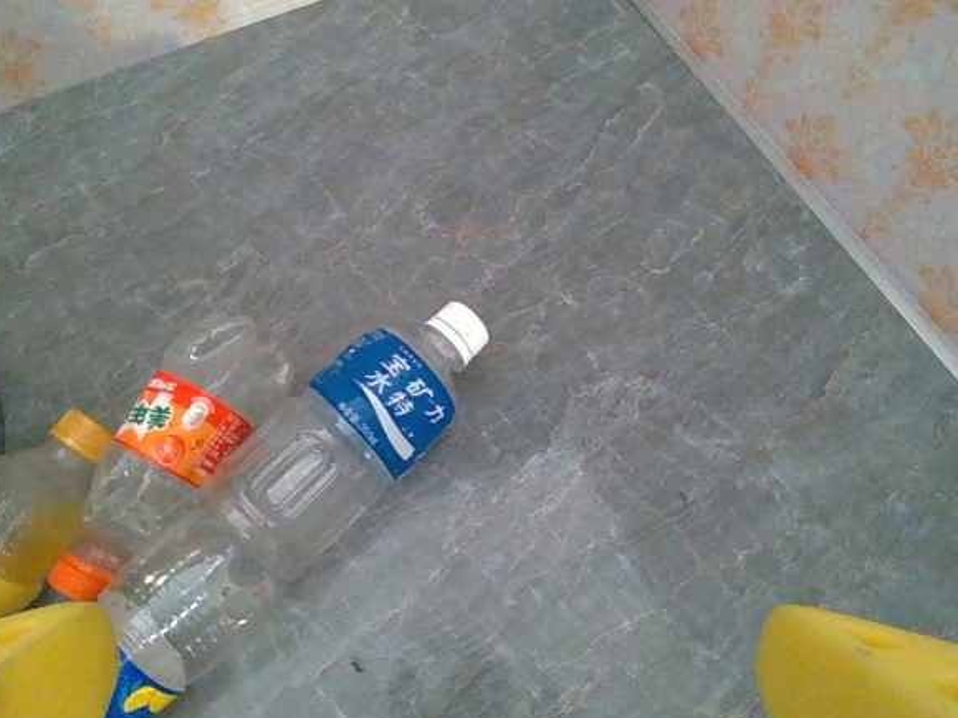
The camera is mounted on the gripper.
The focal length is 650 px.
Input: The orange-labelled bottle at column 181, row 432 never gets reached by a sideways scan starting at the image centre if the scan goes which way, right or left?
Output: right
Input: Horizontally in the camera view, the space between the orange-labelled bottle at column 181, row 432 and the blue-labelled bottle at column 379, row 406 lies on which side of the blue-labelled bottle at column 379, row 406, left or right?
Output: left
